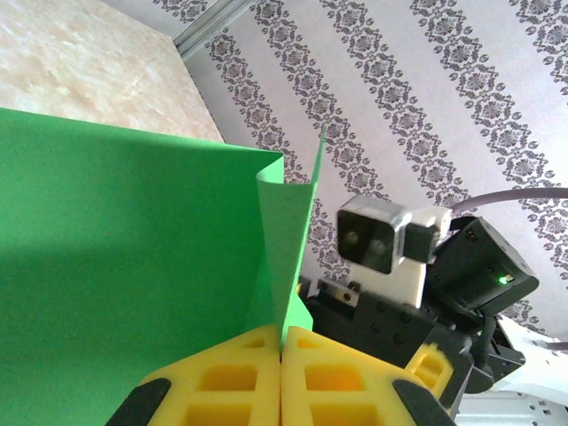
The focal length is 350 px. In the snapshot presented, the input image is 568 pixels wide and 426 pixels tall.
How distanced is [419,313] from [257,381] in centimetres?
17.7

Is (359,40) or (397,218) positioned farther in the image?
(359,40)

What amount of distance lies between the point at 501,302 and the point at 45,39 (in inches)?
22.46

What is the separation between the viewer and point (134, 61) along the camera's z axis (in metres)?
0.586

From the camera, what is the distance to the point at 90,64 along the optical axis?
48.4cm

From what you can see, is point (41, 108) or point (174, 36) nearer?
point (41, 108)

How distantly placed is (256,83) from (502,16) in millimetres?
481

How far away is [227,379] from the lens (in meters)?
0.074

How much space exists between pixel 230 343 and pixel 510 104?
2.347 ft

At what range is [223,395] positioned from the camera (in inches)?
2.40

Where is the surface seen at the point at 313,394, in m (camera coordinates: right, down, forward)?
(0.006, 0.031, 0.061)

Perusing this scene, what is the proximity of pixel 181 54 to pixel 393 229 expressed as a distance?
793mm

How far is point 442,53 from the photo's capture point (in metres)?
0.643

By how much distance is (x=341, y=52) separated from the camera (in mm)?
713

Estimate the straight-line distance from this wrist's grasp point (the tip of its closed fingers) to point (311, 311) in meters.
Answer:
0.173

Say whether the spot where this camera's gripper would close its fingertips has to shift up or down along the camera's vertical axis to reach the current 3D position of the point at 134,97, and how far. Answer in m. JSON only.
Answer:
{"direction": "up", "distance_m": 0.218}

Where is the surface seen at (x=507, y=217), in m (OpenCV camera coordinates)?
(0.415, 0.003, 0.627)

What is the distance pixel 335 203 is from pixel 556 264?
16.11 inches

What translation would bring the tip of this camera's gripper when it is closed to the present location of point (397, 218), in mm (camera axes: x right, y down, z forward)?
(68, -33, 109)

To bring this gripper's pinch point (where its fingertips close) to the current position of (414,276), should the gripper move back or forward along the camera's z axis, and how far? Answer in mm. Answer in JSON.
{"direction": "forward", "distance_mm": 124}

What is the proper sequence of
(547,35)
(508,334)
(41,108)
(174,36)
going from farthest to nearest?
(174,36), (547,35), (41,108), (508,334)

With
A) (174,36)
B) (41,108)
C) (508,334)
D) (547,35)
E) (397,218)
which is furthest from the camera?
(174,36)

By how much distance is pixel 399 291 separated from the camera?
0.226 metres

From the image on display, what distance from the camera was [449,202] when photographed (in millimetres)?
667

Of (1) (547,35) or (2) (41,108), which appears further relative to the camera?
(1) (547,35)

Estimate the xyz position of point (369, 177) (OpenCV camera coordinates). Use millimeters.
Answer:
(188, -78, 719)

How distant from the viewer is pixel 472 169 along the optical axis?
64.6cm
